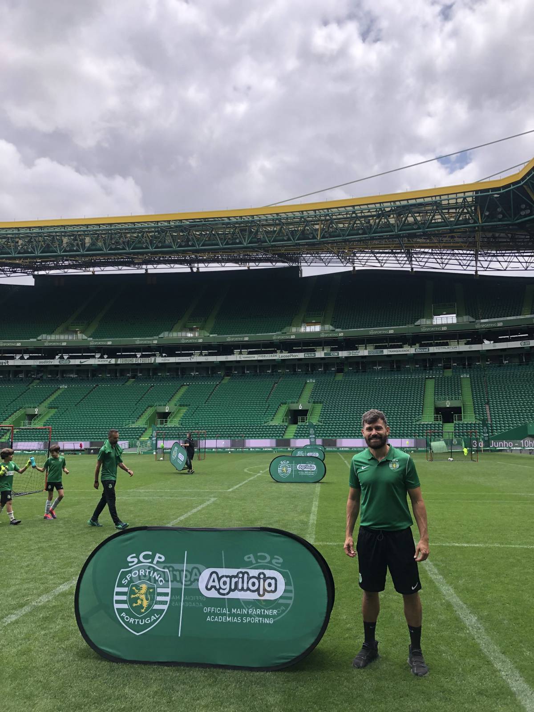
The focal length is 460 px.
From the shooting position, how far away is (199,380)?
1891 inches

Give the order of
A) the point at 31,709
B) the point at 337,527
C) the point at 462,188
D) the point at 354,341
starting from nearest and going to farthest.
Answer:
the point at 31,709 → the point at 337,527 → the point at 462,188 → the point at 354,341

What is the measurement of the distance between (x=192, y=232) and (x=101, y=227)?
23.4 feet

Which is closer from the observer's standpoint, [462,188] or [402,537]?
[402,537]

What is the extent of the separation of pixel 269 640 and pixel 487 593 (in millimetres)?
3209

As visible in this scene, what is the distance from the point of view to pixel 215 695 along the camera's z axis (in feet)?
11.7

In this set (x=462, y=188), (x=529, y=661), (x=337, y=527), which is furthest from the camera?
(x=462, y=188)

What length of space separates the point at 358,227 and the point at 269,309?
58.9 ft

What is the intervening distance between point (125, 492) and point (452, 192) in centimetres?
2649

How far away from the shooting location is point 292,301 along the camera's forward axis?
52.0 m

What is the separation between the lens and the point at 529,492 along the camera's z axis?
1403cm

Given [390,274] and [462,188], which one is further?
[390,274]

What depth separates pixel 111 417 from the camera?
4131 cm

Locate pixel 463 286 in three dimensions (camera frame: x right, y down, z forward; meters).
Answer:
(20.50, -7.28, 48.16)

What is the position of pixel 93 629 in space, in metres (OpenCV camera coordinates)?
(-1.61, 2.53, 4.27)

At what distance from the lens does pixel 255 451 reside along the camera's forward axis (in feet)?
116

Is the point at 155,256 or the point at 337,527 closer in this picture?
the point at 337,527

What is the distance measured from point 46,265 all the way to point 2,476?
140ft

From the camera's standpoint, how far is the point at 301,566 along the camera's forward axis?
13.4 feet

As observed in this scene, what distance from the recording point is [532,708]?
336 cm

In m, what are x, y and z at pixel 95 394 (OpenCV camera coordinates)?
(-17.15, 3.85, 46.03)

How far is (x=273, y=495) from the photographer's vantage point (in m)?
13.6

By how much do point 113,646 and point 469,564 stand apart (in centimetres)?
523
